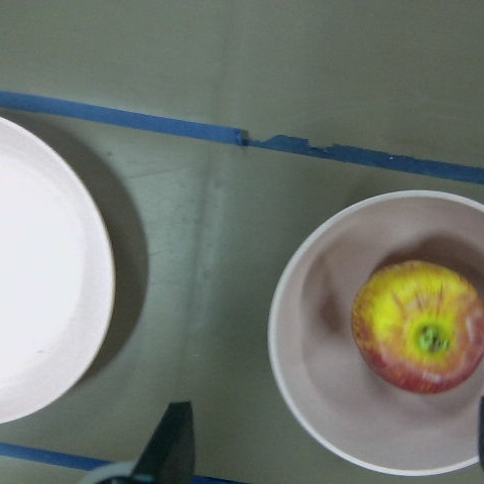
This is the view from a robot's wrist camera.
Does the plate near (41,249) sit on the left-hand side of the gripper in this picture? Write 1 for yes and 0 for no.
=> 1
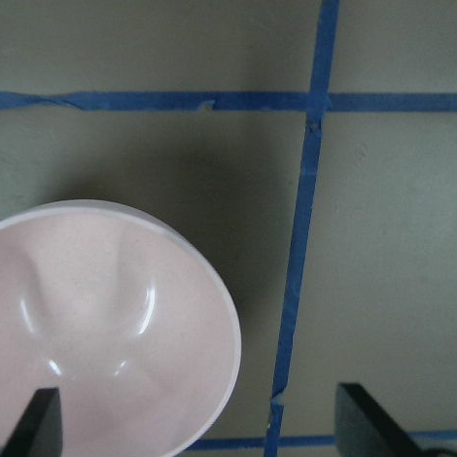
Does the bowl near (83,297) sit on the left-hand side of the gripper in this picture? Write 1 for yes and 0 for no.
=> 1
